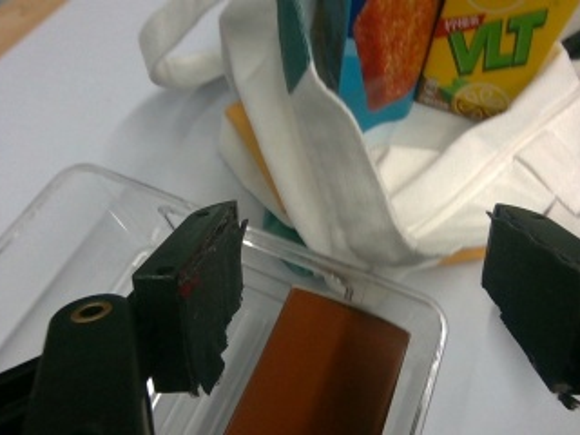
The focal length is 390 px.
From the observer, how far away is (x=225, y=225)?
0.304 feet

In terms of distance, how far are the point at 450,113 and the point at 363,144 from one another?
0.173 m

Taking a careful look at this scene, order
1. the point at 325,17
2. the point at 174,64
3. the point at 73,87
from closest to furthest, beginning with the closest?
1. the point at 325,17
2. the point at 174,64
3. the point at 73,87

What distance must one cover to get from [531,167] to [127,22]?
12.63 inches

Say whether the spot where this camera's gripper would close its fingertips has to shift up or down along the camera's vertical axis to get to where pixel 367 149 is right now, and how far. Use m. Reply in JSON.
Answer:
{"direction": "up", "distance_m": 0.028}

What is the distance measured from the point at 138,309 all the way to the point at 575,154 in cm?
20.2

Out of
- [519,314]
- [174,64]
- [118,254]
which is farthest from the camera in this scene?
[174,64]

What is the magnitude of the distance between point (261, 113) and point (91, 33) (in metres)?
0.231

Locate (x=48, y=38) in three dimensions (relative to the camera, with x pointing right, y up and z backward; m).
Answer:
(-0.188, 0.140, -0.324)

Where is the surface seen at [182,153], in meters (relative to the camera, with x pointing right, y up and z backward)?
(-0.070, 0.042, -0.264)

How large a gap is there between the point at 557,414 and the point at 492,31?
20.1 cm

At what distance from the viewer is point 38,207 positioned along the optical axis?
15.7 cm

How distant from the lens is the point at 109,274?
0.739ft

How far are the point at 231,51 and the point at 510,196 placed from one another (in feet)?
0.487

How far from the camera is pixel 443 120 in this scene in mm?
262

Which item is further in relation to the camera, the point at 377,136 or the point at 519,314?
the point at 377,136

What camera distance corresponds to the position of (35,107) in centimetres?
28.9

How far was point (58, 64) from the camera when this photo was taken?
310mm

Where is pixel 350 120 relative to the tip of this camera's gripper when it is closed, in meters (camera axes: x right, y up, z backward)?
(-0.001, 0.038, -0.014)

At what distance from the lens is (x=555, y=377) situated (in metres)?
0.071

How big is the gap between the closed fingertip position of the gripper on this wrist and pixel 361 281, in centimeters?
3.4

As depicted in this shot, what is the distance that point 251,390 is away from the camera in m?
0.135

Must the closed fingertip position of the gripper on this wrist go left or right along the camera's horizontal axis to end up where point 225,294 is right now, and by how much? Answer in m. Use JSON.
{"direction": "left", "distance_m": 0.035}

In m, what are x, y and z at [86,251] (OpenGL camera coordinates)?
(-0.115, -0.019, -0.233)

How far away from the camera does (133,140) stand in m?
0.271

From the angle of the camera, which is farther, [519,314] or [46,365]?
[519,314]

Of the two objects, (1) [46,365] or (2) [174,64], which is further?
(2) [174,64]
